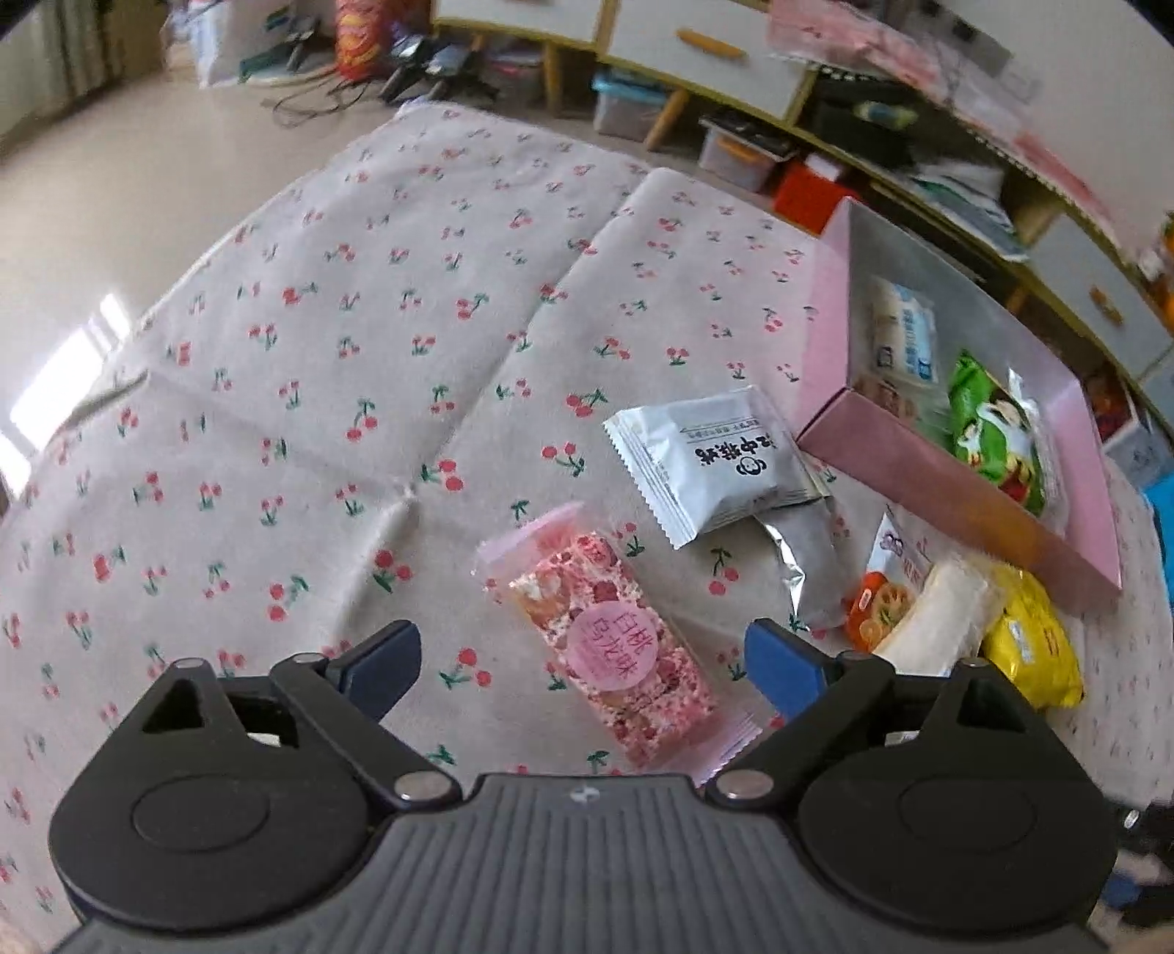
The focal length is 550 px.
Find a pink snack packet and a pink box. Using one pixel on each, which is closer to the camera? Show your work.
Pink snack packet: pixel (642, 680), depth ≈ 15.0 cm
Pink box: pixel (837, 425), depth ≈ 20.9 cm
Depths: 15.0 < 20.9
Closer to the camera: pink snack packet
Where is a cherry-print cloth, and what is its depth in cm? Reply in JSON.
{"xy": [393, 365], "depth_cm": 21.1}
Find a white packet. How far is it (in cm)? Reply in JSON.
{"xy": [706, 461], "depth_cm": 19.7}
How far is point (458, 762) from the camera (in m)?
0.151
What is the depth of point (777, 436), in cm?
22.0
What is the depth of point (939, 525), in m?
0.228
